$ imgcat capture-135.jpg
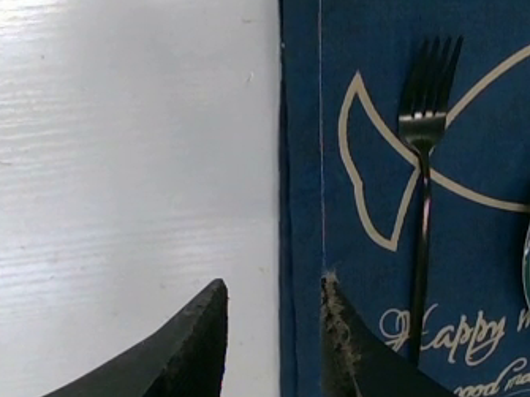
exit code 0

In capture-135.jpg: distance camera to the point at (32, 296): 0.301m.
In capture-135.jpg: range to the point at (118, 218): 0.297m.
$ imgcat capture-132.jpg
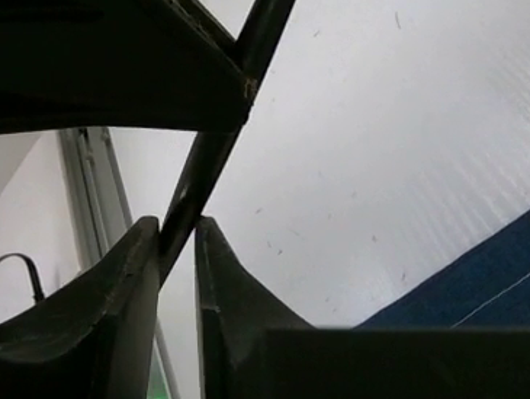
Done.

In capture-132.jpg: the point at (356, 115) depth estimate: 0.318m.
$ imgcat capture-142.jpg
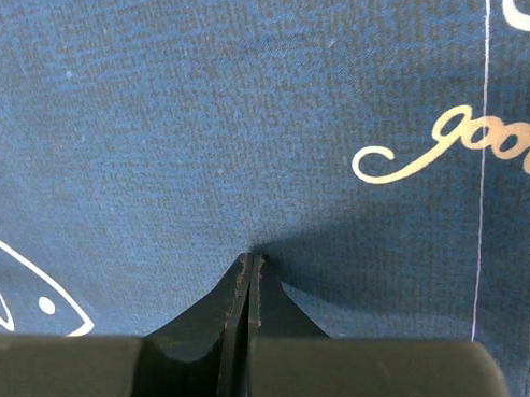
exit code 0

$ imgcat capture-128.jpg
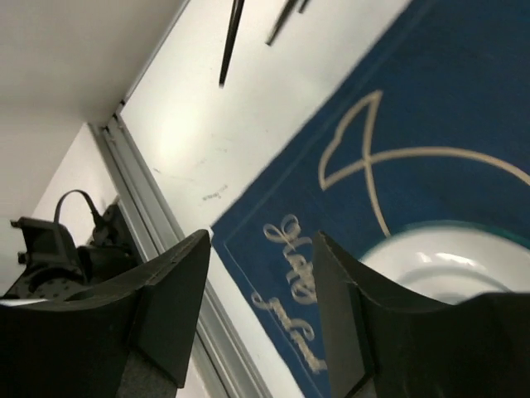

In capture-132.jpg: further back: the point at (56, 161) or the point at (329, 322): The point at (56, 161).
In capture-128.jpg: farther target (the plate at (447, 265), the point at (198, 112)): The point at (198, 112).
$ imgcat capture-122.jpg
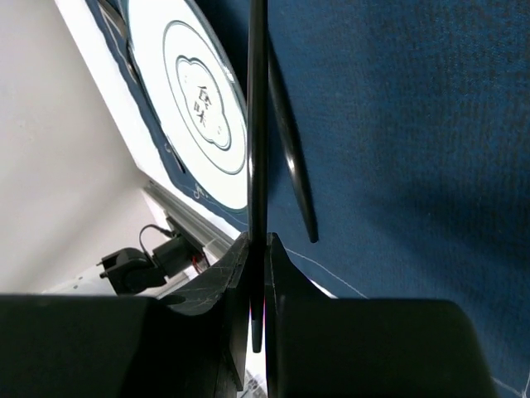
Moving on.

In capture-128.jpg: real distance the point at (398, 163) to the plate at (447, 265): 0.089m.
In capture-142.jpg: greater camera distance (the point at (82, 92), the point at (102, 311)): The point at (102, 311).
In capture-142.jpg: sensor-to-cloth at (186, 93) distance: 0.126m.
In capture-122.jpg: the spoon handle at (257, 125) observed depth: 0.112m.
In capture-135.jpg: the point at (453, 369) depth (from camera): 0.380m.
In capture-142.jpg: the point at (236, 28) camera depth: 0.110m.
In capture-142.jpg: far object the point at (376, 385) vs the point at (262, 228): The point at (262, 228).
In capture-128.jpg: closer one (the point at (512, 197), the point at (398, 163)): The point at (512, 197).
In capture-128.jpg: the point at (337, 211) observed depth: 0.299m.
